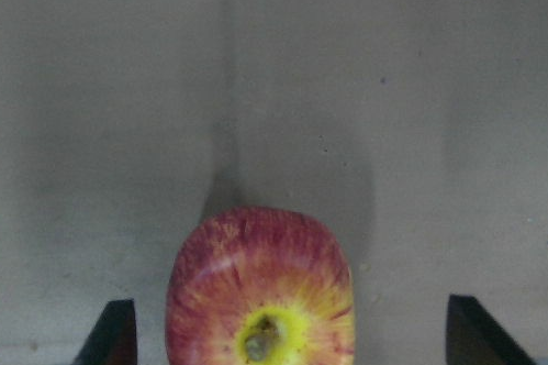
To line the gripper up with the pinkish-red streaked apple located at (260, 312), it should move 0.01 meters left and 0.01 meters up.
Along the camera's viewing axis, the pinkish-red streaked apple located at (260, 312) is 0.14 meters out.
